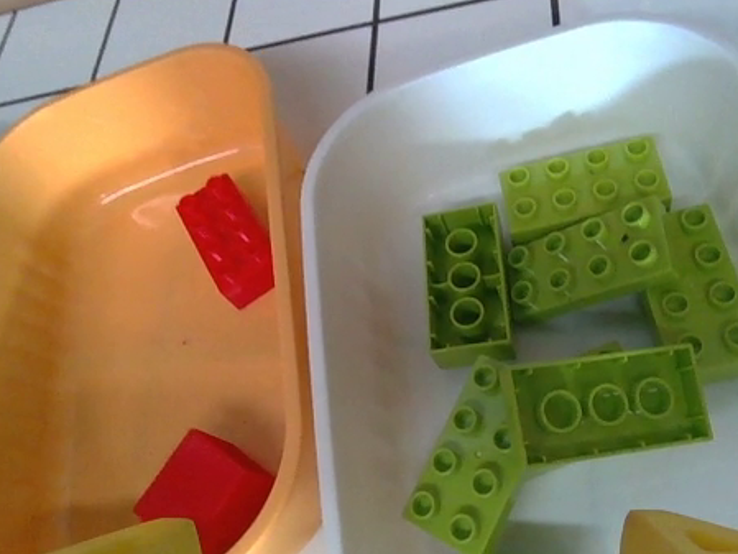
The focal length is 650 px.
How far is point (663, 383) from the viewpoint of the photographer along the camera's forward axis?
7.87 inches

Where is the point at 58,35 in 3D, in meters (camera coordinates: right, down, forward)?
(-0.223, -0.174, 0.482)

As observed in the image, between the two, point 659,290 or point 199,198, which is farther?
point 199,198

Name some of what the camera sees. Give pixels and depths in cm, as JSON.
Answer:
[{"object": "orange tub", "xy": [32, 288], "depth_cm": 33.0}]

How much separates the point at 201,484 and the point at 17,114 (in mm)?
334

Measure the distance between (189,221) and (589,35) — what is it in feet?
0.641

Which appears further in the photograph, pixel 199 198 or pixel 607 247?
pixel 199 198

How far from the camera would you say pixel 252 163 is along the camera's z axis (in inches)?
13.77

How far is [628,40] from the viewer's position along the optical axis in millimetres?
241

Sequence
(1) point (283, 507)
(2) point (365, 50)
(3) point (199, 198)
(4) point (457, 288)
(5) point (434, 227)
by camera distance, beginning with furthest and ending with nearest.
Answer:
(2) point (365, 50) → (3) point (199, 198) → (5) point (434, 227) → (4) point (457, 288) → (1) point (283, 507)

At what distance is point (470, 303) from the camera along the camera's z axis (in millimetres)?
251

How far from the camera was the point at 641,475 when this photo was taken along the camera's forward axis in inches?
8.75

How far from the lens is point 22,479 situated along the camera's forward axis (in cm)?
28.7

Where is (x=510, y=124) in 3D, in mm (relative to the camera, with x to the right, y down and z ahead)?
(61, -65, 279)

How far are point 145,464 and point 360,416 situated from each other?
12.0cm

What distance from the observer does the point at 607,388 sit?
19.9cm

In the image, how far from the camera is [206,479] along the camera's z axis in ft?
0.796

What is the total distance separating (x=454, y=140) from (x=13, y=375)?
0.749 ft
